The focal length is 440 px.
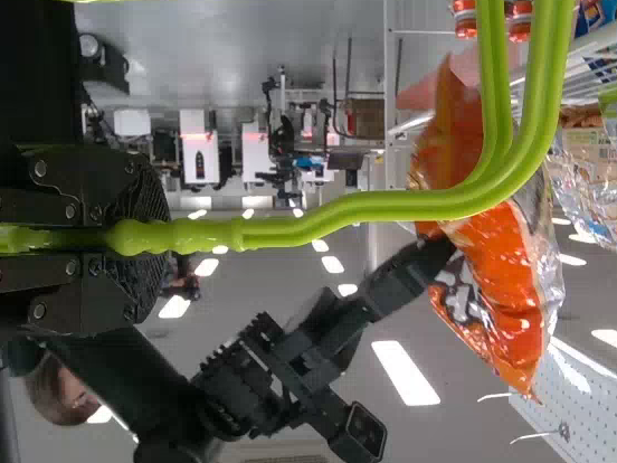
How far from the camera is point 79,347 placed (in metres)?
0.396

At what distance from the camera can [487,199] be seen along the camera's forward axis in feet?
0.443

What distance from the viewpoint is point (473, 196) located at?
13.5 centimetres

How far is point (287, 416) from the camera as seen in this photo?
0.338m

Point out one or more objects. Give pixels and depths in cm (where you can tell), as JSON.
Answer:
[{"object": "green basket handle", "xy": [332, 211], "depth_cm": 14.3}, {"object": "bag", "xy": [489, 255]}]

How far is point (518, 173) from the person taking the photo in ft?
0.428

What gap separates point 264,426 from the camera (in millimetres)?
339

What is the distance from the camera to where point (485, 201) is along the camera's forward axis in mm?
135

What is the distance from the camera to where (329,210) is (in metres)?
0.144
